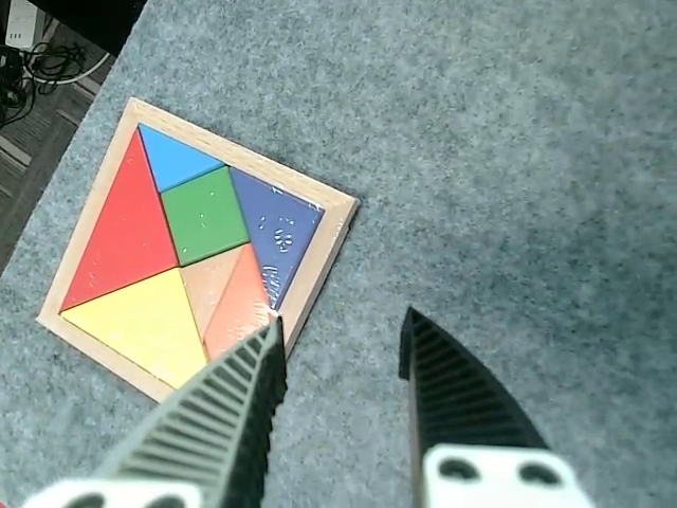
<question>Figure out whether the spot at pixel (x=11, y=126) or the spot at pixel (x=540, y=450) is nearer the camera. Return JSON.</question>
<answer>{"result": "spot at pixel (x=540, y=450)"}</answer>
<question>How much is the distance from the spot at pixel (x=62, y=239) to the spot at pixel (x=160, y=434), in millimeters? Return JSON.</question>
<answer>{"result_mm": 181}</answer>
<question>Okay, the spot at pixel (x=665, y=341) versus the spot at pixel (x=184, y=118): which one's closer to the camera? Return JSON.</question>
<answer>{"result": "spot at pixel (x=665, y=341)"}</answer>
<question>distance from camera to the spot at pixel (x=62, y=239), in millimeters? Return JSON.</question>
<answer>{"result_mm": 231}</answer>
